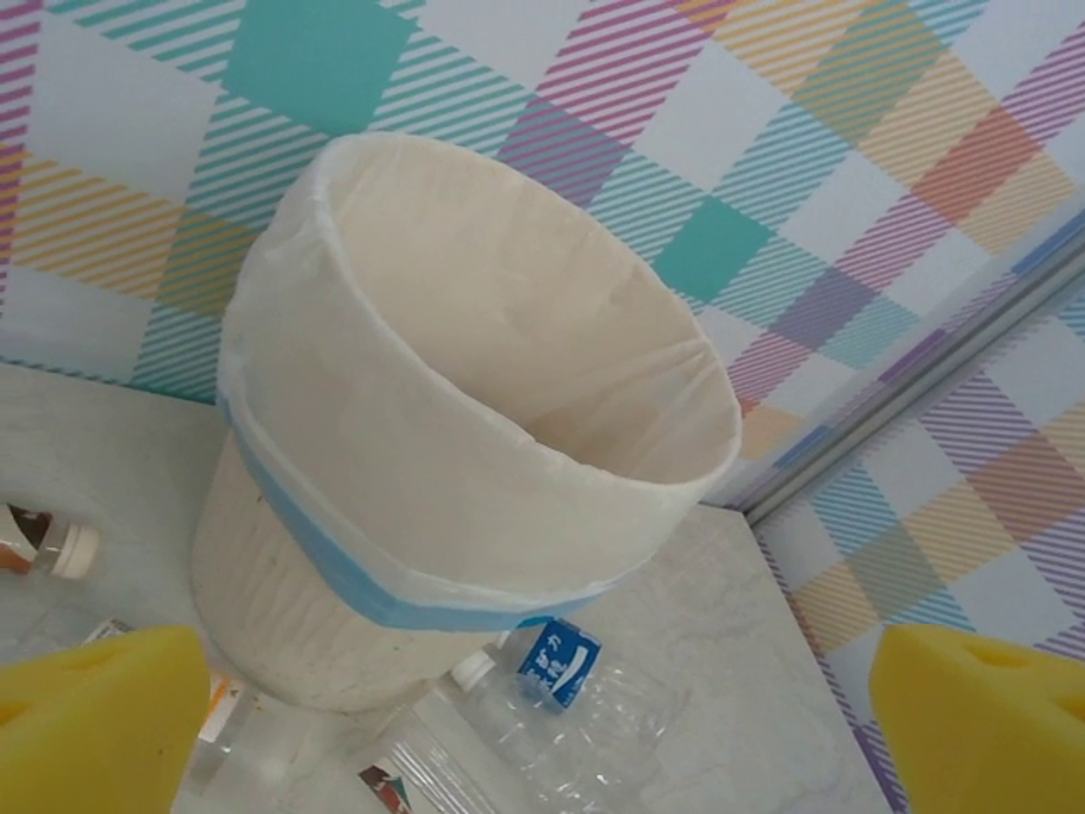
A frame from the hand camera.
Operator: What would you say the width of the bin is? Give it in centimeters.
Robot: 22.3 centimetres
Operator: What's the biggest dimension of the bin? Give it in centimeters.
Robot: 35.1 centimetres
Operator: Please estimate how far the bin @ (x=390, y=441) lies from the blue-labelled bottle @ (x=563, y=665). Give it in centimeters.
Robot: 31.5 centimetres
